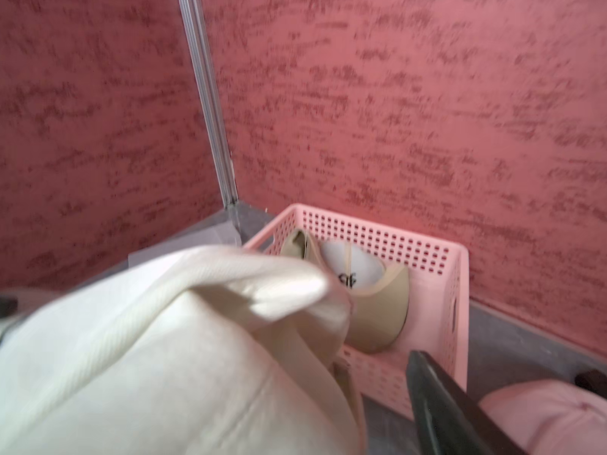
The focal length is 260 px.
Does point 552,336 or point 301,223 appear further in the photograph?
point 301,223

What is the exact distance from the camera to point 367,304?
395 millimetres

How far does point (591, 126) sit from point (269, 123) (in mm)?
526

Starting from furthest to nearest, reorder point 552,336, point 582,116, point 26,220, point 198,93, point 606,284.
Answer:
1. point 198,93
2. point 26,220
3. point 552,336
4. point 606,284
5. point 582,116

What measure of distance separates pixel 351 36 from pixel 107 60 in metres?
0.459

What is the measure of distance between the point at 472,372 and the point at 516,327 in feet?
0.387

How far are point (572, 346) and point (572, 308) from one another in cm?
5.1

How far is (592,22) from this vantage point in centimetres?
23.9

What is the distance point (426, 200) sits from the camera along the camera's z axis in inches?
16.86

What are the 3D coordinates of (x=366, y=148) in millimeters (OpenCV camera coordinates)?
(116, -135, 457)

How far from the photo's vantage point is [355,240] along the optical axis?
51.4 cm

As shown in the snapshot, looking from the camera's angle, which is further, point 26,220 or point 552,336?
point 26,220

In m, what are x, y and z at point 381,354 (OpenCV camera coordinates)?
(0.111, 0.167, 0.359)

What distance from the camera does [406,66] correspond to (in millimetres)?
360

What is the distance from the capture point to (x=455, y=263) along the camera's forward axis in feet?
1.360

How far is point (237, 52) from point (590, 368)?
2.571 ft

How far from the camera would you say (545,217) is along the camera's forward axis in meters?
0.332

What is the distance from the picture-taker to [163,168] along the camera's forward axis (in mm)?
637

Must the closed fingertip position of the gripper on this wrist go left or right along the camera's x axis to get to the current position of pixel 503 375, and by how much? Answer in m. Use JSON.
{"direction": "right", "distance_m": 0.261}

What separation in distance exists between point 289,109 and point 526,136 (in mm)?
401

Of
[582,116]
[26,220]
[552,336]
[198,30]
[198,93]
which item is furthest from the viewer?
[198,93]

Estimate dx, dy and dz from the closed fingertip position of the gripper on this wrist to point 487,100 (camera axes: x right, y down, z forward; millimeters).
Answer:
(234, -204, 222)

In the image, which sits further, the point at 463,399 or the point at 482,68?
the point at 482,68

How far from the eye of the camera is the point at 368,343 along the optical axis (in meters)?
0.362

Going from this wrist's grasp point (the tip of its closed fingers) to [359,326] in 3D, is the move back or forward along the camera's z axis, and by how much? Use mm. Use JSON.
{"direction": "forward", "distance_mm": 279}

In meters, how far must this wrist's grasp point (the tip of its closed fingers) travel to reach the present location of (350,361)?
0.228

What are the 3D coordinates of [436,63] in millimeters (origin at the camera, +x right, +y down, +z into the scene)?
(182, -208, 335)
